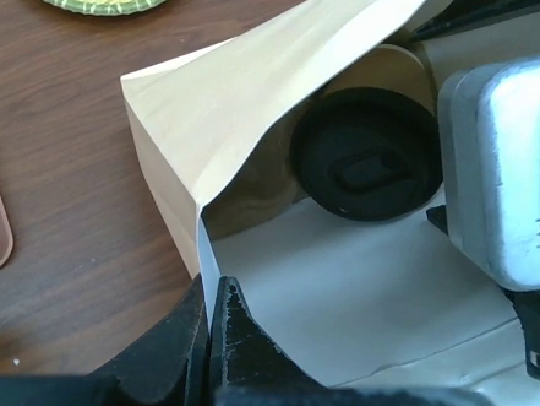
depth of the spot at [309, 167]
11.5 in
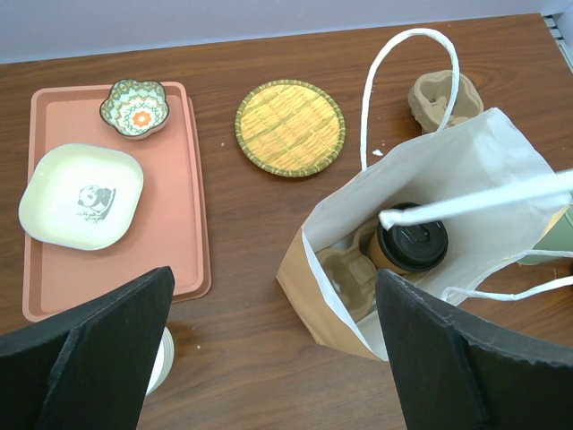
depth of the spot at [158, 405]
17.5 in
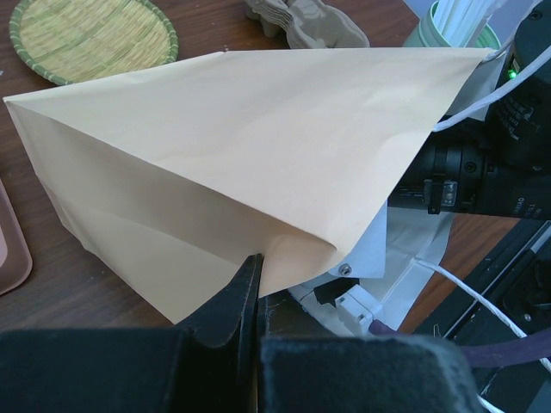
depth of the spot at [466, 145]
7.1 in
